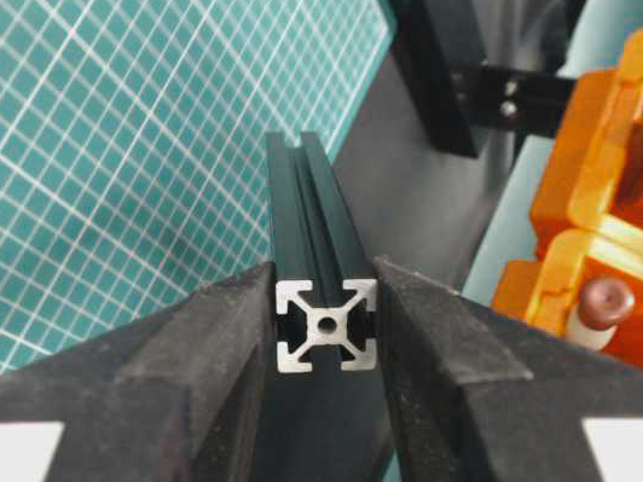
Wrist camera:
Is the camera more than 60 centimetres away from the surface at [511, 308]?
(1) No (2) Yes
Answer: 1
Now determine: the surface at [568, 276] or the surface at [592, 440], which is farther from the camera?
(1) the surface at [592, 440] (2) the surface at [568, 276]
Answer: 2
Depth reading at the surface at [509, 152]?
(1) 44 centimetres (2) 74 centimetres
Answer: 2
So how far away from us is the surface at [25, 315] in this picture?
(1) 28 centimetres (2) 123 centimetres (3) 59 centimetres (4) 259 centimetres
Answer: 1
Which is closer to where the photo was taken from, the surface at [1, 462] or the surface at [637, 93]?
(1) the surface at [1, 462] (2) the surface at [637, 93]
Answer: 1
